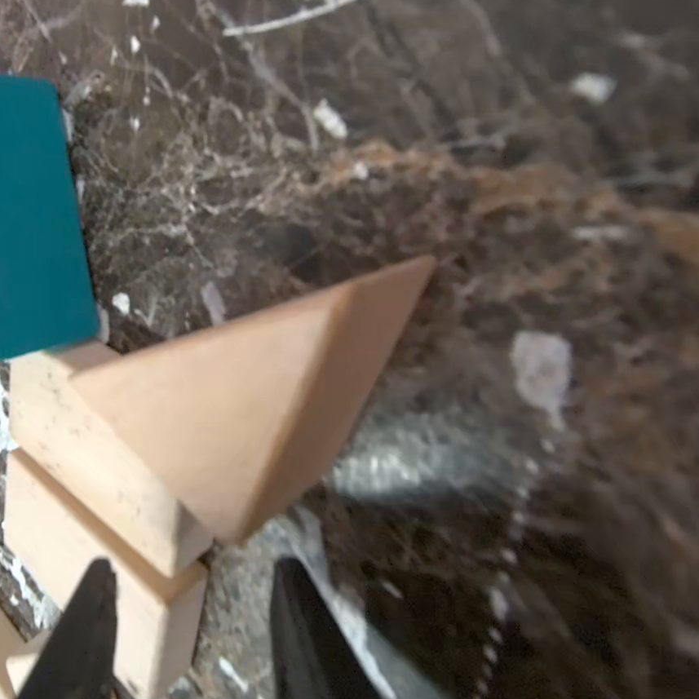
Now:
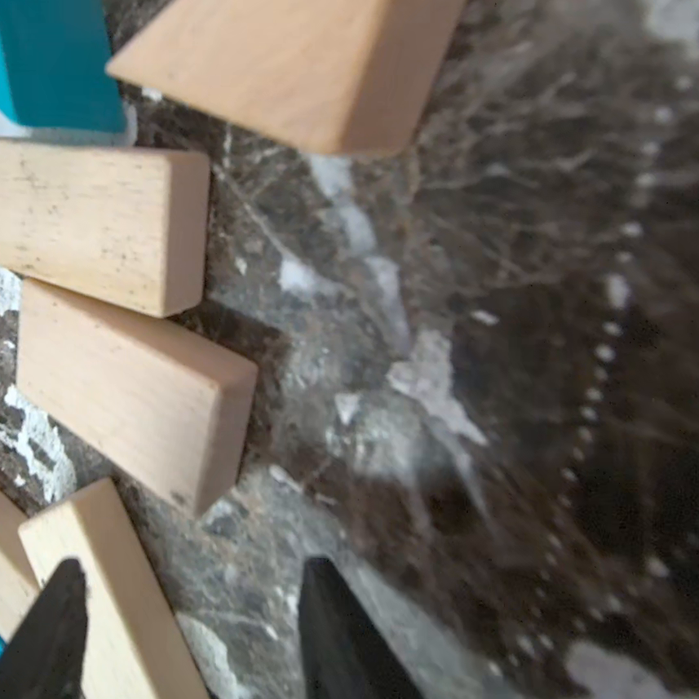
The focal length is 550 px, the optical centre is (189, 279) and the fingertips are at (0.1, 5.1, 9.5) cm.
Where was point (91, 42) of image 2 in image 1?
[69, 255]
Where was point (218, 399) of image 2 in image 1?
[164, 613]
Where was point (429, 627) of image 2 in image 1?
out of view
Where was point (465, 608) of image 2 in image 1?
out of view
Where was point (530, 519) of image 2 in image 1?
out of view
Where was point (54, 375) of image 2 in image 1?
[33, 543]
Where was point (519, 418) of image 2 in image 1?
[422, 687]
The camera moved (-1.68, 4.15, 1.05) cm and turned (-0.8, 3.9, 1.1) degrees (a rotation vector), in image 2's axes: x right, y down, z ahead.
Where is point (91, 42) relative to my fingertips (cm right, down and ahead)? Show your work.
In image 1: (69, 255)
Lens distortion: small
With the camera's turn undone = (69, 255) rotated by (0.8, -3.9, -1.1) degrees = (29, 250)
Disparity in y = 250 − 42 = 208 px
Pixels from centre = 250 − 279 = -29 px
Depth = (focal length × move down − pixels from centre × move ahead) / disparity = (550 × 4.15 − (-29) × 1.05) / 208 = (2282.5 − (-30.45)) / 208 = 2312.95 / 208 = 11.1 cm
Right of the camera ≈ -2.0 cm
Down from the camera ≈ -4.5 cm
Offset = (right, down, depth) − fingertips = (-2.0, -4.5, 11.1) − (0.1, 5.1, 9.5) = (-2.1, -9.6, 1.6) cm
If I closed now, would that point be between the fingertips? no
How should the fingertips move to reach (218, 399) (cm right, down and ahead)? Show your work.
In image 1: (164, 613)
Lens distortion: small
With the camera's turn undone = (164, 613) rotated by (0.8, -3.9, -1.1) degrees = (133, 605)
Disparity in y = 605 − 399 = 206 px
Pixels from centre = 605 − 279 = 326 px
Depth = (focal length × move down − pixels from centre × move ahead) / disparity = (550 × 4.15 − 326 × 1.05) / 206 = (2282.5 − 342.3) / 206 = 1940.2 / 206 = 9.4 cm
Right of the camera ≈ 0.5 cm
Down from the camera ≈ 1.9 cm
Offset = (right, down, depth) − fingertips = (0.5, 1.9, 9.4) − (0.1, 5.1, 9.5) = (0.4, -3.2, -0.1) cm
If I closed now, would that point be between the fingertips? no
